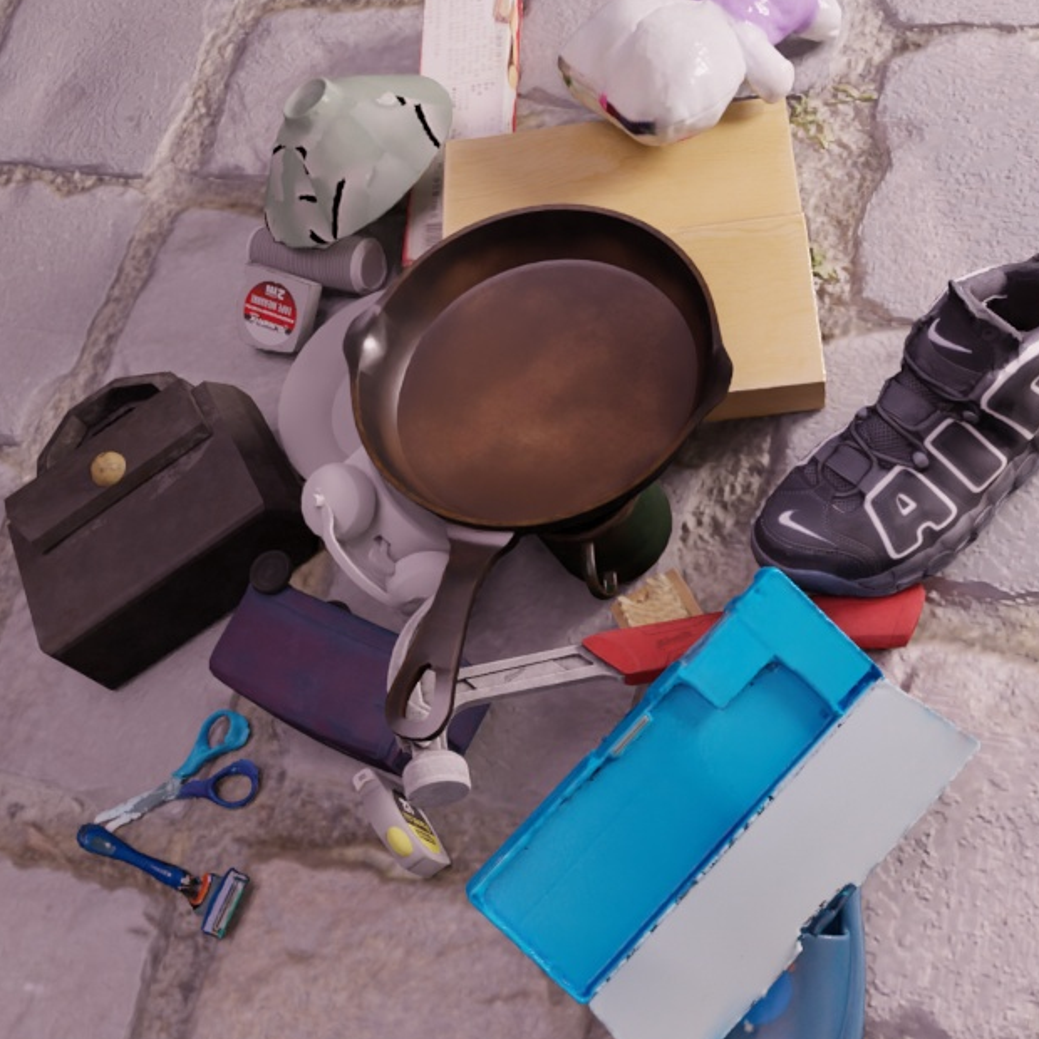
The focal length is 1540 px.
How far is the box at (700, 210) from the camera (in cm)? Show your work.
Edges: (442, 229), (807, 229)
True size ≈ 24.7 cm
Apparent size = 807 - 442 = 365 px
Distance from the camera = focal length × true size / apparent size = 1540 × 24.7 / 365 = 104.2 cm
